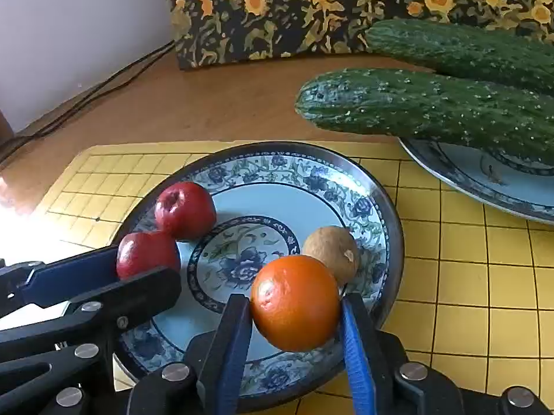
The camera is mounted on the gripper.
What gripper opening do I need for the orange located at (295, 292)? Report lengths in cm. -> It's about 2.9cm across.
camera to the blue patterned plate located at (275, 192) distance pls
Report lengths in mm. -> It's roughly 195mm from the lens.
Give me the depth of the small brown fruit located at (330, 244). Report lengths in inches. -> About 5.5in from the camera.
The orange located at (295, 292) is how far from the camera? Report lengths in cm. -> 11.1cm.
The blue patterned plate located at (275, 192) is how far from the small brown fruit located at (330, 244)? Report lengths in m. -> About 0.066m apart.
